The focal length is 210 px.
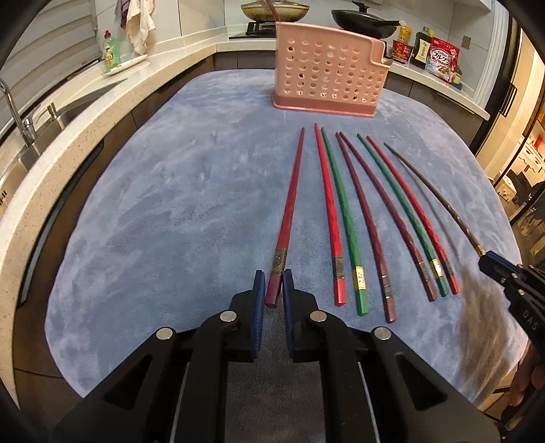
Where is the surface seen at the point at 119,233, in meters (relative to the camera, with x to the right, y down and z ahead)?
(-0.152, 0.013, 0.167)

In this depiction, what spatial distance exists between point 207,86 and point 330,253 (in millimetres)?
420

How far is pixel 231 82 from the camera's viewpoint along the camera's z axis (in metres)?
0.377

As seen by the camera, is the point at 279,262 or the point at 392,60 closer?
the point at 279,262

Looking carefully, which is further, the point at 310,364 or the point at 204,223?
the point at 204,223

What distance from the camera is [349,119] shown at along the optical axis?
11.84 inches

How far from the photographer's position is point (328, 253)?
168 mm

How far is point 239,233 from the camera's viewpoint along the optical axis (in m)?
0.174

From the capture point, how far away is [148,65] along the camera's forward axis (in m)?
0.414

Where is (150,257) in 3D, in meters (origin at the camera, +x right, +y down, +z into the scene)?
(-0.106, 0.031, 0.157)

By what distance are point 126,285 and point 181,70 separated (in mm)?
553

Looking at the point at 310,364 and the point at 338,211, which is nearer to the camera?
the point at 310,364

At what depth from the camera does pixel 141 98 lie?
31.2 centimetres

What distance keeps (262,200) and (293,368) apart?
14.5cm

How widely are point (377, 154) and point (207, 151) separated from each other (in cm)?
21.9

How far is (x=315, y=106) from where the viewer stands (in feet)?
0.975

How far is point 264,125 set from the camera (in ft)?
0.884

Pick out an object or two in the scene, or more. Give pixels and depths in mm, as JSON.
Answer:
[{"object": "dark red chopstick", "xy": [290, 204], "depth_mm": 193}, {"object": "pink perforated holder", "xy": [326, 81], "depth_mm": 259}]
